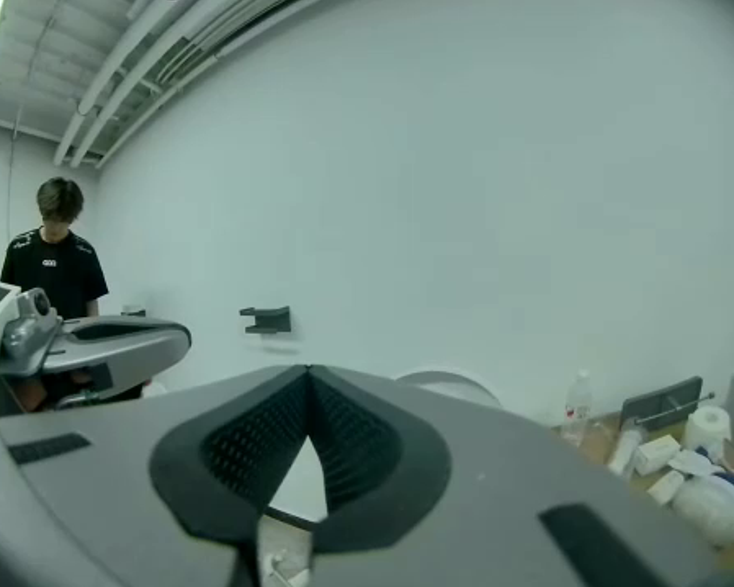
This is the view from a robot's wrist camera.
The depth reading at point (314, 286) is 32.3 inches.
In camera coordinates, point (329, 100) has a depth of 28.9 inches.
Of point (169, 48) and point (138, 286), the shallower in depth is point (169, 48).
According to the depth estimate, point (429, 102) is 25.8 inches from the camera.
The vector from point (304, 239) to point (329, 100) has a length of 21.2 inches.
